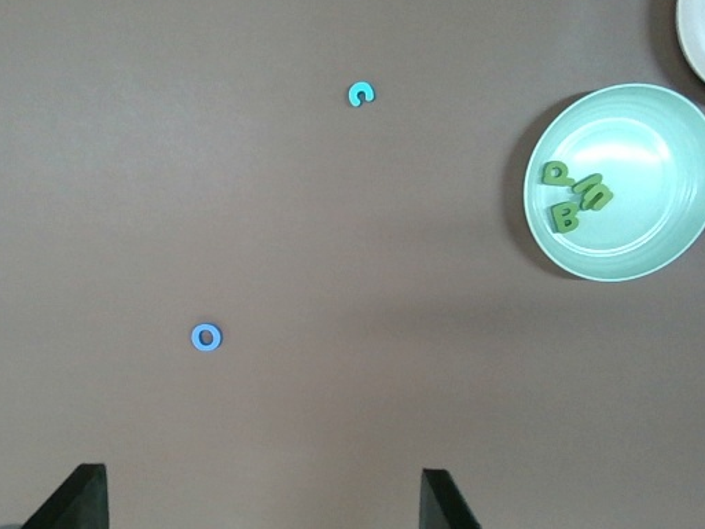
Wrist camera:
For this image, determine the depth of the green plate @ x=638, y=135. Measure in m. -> 0.544 m
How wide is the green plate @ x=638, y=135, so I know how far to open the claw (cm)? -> 19.2 cm
